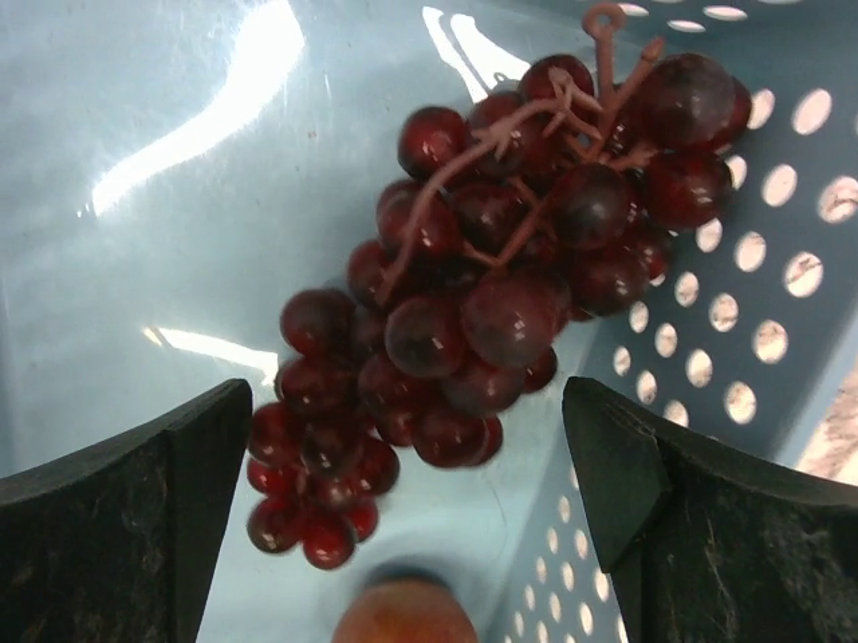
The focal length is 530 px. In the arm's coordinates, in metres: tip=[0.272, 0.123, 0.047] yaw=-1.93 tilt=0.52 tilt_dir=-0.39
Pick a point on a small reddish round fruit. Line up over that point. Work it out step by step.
Small reddish round fruit: pixel (275, 523)
Going straight down, the gripper lands at: (407, 388)
Gap right in the picture ≈ -0.040 m
Gap up in the picture ≈ -0.043 m
Picture right, in the arm's axes = (cos(yaw), sin(yaw)) = (cos(-1.93), sin(-1.93)) = (-0.352, -0.936)
Picture up, in the arm's axes = (-sin(yaw), cos(yaw)) = (0.936, -0.352)
Move = gap right × picture right + gap up × picture up = -0.040 × (-0.352, -0.936) + (-0.043) × (0.936, -0.352) = (-0.026, 0.053) m
Goal = tip + move = (0.272, 0.123) + (-0.026, 0.053) = (0.246, 0.176) m
Distance to move = √((-0.026)² + 0.053²) = 0.059 m
Lined up to begin with (within 0.02 m)? 0.059 ≥ 0.02, so no
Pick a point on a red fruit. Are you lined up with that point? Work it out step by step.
Red fruit: pixel (433, 137)
Going straight down, the gripper lands at: (407, 388)
Gap right in the picture ≈ 0.007 m
Gap up in the picture ≈ 0.067 m
Picture right, in the arm's axes = (cos(yaw), sin(yaw)) = (cos(-1.93), sin(-1.93)) = (-0.352, -0.936)
Picture up, in the arm's axes = (-sin(yaw), cos(yaw)) = (0.936, -0.352)
Move = gap right × picture right + gap up × picture up = 0.007 × (-0.352, -0.936) + 0.067 × (0.936, -0.352) = (0.060, -0.030) m
Goal = tip + move = (0.272, 0.123) + (0.060, -0.030) = (0.332, 0.093) m
Distance to move = √(0.060² + (-0.030)²) = 0.067 m
Lined up (within 0.02 m)? 0.067 ≥ 0.02, so no
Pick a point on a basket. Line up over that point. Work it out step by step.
Basket: pixel (180, 247)
Going straight down, the gripper lands at: (407, 388)
Gap right in the picture ≈ -0.069 m
Gap up in the picture ≈ 0.035 m
Picture right, in the arm's axes = (cos(yaw), sin(yaw)) = (cos(-1.93), sin(-1.93)) = (-0.352, -0.936)
Picture up, in the arm's axes = (-sin(yaw), cos(yaw)) = (0.936, -0.352)
Move = gap right × picture right + gap up × picture up = -0.069 × (-0.352, -0.936) + 0.035 × (0.936, -0.352) = (0.057, 0.052) m
Goal = tip + move = (0.272, 0.123) + (0.057, 0.052) = (0.329, 0.175) m
Distance to move = √(0.057² + 0.052²) = 0.077 m
Lined up to begin with (within 0.02 m)? 0.077 ≥ 0.02, so no
